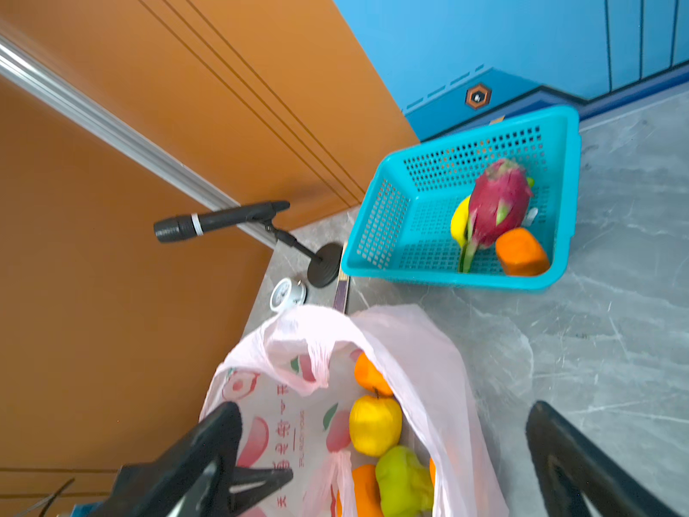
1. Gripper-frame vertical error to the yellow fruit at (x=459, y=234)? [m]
Move the gripper 0.115m down.
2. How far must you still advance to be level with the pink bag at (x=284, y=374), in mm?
Looks like 192mm.
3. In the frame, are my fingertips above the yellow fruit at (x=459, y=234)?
No.
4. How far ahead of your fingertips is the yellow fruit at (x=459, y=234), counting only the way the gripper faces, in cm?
Approx. 39.7cm.
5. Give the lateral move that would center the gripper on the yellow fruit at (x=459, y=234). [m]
0.138m right, approximately.
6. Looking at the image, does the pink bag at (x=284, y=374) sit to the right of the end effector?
No.
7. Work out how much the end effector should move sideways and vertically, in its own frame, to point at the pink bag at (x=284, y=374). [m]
Move 0.116m left and 0.198m down.
